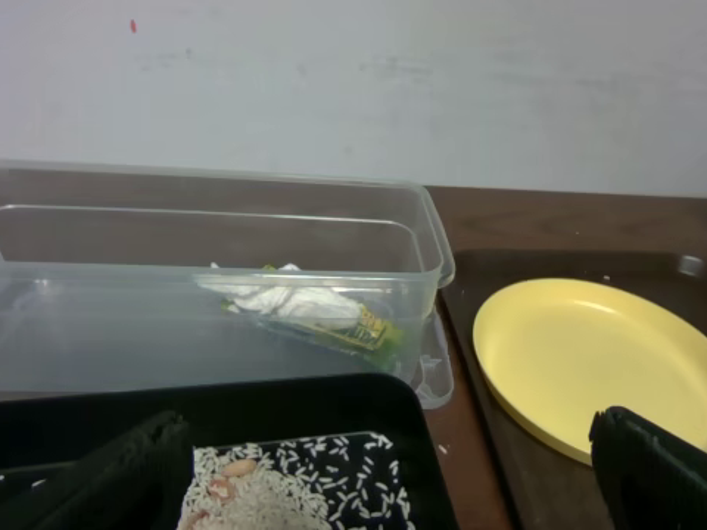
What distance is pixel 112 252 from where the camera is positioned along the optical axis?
38.2 centimetres

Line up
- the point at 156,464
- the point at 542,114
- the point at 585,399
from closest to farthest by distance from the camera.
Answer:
the point at 156,464, the point at 585,399, the point at 542,114

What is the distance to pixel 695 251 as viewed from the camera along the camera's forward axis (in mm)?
500

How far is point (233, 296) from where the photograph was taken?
25.7 cm

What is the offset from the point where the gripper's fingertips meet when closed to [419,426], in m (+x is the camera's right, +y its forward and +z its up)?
(0.029, 0.158, -0.052)

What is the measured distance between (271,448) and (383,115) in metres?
0.41

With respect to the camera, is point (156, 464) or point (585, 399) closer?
point (156, 464)

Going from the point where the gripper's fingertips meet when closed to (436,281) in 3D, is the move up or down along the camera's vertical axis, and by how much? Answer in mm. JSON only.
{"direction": "up", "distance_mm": 25}

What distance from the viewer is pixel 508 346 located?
1.141 ft

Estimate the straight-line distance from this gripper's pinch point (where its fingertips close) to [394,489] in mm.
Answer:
179

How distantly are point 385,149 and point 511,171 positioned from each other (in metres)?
0.17

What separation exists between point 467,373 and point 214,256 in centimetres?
21.4

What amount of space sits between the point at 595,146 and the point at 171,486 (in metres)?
0.63

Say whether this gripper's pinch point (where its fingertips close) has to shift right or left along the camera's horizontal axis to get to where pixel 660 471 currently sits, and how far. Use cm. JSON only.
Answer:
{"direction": "right", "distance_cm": 3.8}

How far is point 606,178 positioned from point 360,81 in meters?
0.35

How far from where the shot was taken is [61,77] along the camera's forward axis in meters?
0.53

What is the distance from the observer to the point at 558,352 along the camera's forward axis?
34.5 cm

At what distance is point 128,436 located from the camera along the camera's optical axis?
3.28 inches

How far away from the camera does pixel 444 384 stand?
1.029ft

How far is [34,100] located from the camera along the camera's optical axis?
542 millimetres

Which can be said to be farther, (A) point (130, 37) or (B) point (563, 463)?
(A) point (130, 37)

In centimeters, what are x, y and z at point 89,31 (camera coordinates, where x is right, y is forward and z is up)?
(-26.9, 50.6, 23.9)

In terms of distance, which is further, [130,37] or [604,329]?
[130,37]

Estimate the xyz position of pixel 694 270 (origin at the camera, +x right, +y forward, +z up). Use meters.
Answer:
(0.337, 0.445, -0.005)

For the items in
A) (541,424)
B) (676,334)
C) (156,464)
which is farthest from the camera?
(676,334)

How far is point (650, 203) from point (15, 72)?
75.9 cm

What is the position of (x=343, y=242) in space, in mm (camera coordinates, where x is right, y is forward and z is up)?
(-7, 382, 18)
